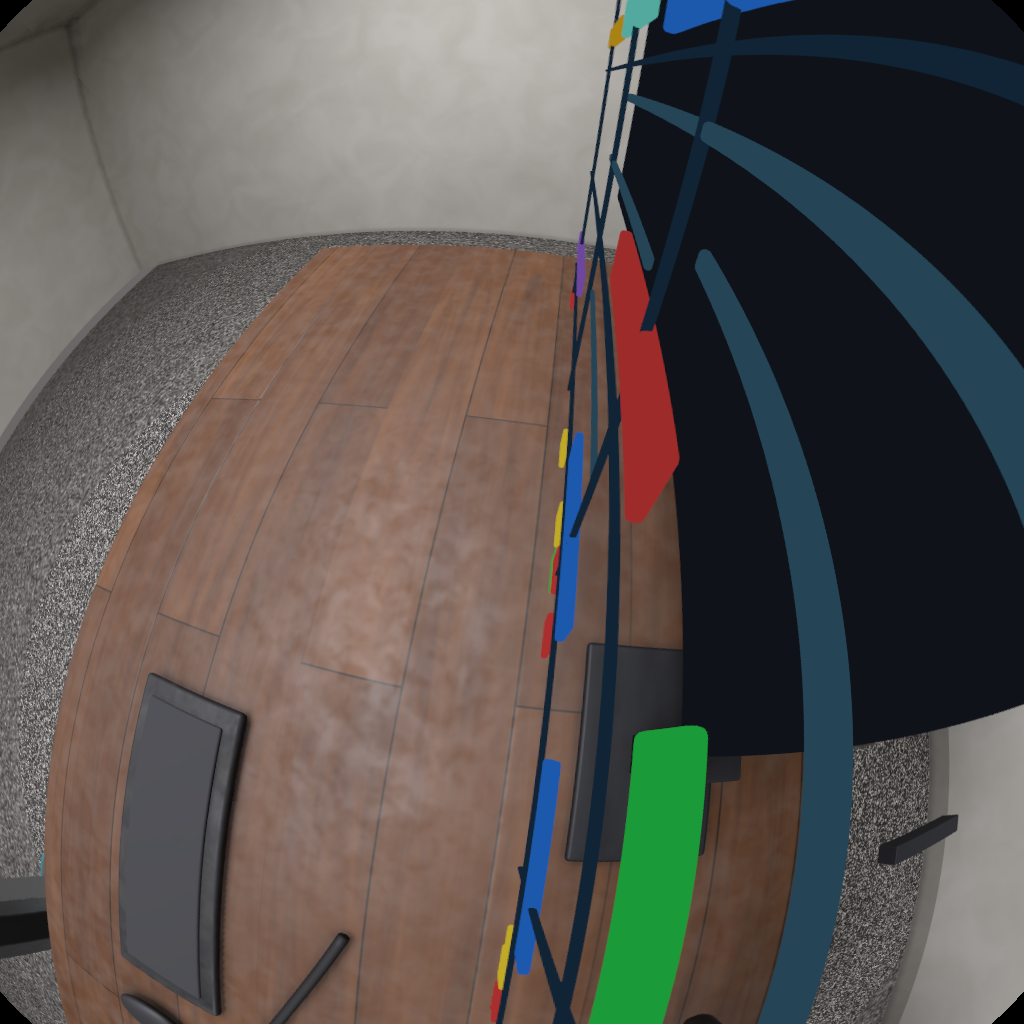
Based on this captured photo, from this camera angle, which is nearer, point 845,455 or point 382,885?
point 845,455

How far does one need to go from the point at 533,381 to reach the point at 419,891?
0.810 metres

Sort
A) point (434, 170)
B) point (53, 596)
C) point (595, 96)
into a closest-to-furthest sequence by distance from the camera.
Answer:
1. point (53, 596)
2. point (595, 96)
3. point (434, 170)

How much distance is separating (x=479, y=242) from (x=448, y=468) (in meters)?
2.706

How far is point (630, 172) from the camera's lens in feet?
2.348

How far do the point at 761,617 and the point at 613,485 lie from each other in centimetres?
14.6

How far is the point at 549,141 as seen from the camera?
2.029 metres

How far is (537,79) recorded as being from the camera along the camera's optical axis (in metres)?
1.640

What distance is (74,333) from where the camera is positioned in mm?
2188

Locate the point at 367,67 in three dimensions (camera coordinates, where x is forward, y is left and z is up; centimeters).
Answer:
(154.1, 94.7, 291.3)

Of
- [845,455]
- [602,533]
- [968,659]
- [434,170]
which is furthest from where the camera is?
[434,170]

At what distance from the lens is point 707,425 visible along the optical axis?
0.327 meters

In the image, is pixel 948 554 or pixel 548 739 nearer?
pixel 948 554

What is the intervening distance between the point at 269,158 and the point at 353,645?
370.2 cm

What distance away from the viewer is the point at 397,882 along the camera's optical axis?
34.6cm

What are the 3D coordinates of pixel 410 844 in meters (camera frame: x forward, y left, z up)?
(0.375, 0.118, -0.385)

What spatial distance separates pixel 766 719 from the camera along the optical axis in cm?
18.0

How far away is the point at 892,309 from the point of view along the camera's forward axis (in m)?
0.114

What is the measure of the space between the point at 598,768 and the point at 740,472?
0.234 metres

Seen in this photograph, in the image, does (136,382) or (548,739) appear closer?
(548,739)

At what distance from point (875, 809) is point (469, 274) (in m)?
2.293

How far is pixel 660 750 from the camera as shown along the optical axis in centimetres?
6.2

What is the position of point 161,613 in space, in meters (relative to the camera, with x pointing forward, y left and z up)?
(0.484, 0.542, -0.157)
